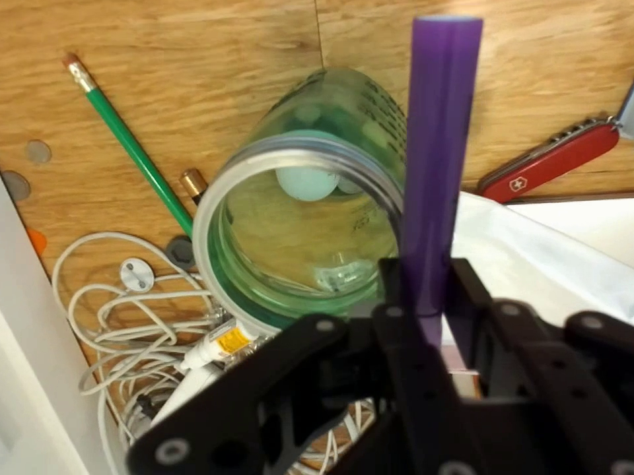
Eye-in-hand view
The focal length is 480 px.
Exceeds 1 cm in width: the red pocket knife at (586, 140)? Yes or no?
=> Yes.
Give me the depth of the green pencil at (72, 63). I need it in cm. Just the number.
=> 32.1
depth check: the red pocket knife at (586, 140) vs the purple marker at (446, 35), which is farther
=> red pocket knife
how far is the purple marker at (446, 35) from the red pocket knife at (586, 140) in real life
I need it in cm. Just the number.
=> 22.6
